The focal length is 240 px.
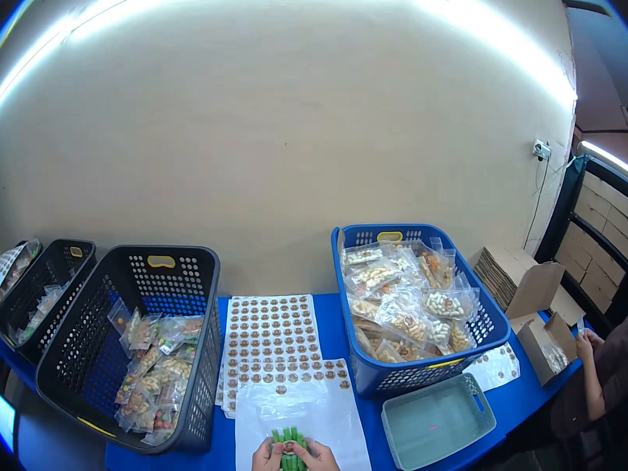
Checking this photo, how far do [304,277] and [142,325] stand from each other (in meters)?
0.65

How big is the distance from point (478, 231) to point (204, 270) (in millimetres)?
1173

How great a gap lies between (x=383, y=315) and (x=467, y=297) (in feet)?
0.96

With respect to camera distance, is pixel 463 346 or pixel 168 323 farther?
pixel 168 323

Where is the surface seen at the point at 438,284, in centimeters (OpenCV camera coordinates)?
(44.1, 17.3, 75.9)

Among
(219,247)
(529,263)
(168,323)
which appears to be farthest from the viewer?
(529,263)

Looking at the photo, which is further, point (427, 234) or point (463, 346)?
point (427, 234)

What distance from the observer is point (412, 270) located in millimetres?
747

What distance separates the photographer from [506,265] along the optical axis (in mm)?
884

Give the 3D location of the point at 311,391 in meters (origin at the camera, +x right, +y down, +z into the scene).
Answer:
(-0.010, 0.463, 0.607)

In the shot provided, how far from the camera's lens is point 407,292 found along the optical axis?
678 mm

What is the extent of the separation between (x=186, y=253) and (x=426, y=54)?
3.414ft

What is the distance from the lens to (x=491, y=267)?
0.94 m

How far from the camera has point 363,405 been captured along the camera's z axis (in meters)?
0.57

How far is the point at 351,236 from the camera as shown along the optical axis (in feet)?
2.80

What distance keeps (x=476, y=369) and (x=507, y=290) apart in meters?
0.43

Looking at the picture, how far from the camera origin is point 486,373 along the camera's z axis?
0.60 metres

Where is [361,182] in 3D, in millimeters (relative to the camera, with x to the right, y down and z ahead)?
(167, -187, 820)

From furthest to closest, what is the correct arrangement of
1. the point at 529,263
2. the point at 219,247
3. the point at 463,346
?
the point at 529,263 > the point at 219,247 > the point at 463,346

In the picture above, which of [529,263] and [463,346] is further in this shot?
[529,263]

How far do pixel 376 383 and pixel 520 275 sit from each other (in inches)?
35.43

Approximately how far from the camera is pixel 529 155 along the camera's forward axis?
0.74m

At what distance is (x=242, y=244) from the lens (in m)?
0.83
